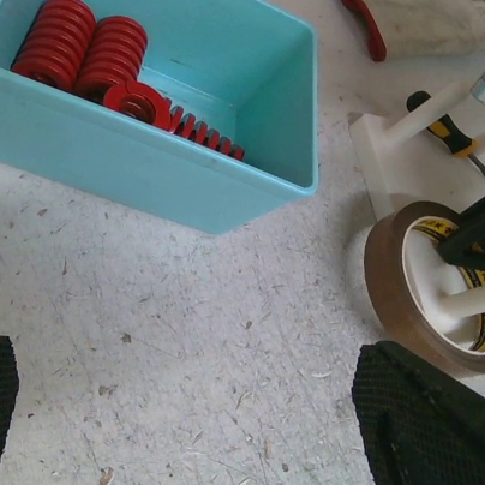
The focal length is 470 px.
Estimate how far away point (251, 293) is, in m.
0.246
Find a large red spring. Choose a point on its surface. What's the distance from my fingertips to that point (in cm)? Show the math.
Where the fingertips would meet: pixel (191, 368), depth ~ 9.5 cm
Large red spring: pixel (51, 57), depth ~ 21.5 cm
Ahead = object depth - fingertip depth = 21.5 - 9.5 = 12.0 cm
Right of the fingertips ~ -6.4 cm
Down from the fingertips ~ -10.1 cm
Total distance = sqrt(ahead**2 + right**2 + down**2) = sqrt(12.0**2 + (-6.4)**2 + (-10.1)**2) = 16.9 cm
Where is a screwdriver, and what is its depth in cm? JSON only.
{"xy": [461, 144], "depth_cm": 35.1}
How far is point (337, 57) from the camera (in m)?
0.372
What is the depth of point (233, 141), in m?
0.281
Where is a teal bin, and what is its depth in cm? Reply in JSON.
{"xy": [232, 59], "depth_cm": 26.5}
